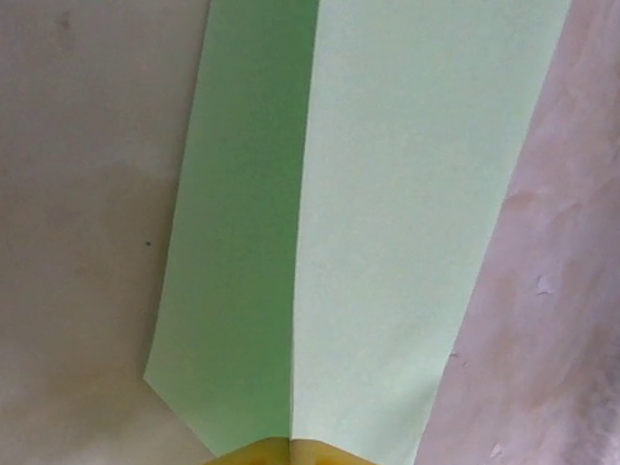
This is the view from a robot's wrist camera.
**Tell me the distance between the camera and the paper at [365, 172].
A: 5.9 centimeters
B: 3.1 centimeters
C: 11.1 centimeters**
C

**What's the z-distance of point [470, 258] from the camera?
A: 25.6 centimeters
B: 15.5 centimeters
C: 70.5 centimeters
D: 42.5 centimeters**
B

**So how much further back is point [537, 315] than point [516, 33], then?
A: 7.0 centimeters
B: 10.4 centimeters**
A

